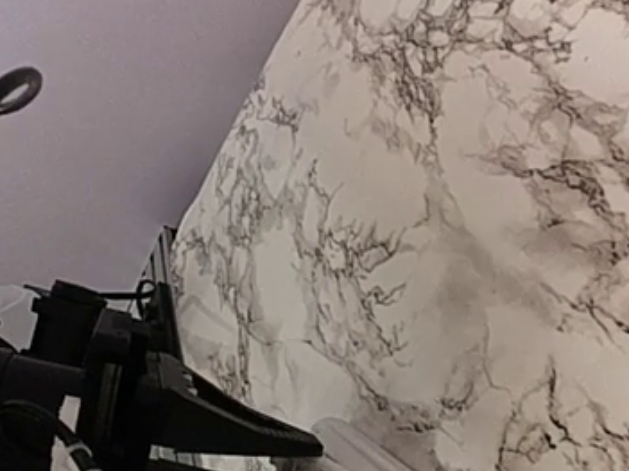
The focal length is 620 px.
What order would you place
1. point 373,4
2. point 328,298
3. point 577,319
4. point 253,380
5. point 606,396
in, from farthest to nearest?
point 373,4, point 253,380, point 328,298, point 577,319, point 606,396

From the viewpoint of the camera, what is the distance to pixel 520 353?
0.728 feet

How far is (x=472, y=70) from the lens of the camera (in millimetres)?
315

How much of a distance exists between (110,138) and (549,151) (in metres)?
0.570

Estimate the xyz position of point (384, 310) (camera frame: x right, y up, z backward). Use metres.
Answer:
(0.035, -0.038, -0.308)

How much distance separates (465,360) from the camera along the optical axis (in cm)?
24.7

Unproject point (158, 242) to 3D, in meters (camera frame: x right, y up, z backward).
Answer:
(-0.198, -0.007, -0.771)

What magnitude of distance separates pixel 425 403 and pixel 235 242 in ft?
0.997

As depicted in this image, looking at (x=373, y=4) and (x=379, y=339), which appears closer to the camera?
(x=379, y=339)

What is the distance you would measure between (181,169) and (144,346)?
1.782 ft

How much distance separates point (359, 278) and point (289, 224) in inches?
4.61

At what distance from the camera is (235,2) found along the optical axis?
2.155ft

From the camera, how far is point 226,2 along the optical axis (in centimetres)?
65.5

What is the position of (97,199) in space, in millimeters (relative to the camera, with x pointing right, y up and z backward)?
(-266, 48, -731)

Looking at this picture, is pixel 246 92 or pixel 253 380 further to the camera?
pixel 246 92

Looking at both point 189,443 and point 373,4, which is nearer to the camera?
point 189,443

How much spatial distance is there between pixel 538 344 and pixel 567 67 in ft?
0.407

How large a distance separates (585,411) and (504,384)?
4.0cm

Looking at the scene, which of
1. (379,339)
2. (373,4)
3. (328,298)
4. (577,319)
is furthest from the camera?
(373,4)

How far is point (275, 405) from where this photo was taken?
1.222ft

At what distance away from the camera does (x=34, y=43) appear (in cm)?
62.4

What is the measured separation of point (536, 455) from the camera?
19.7cm

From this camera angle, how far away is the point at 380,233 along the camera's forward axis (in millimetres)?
336
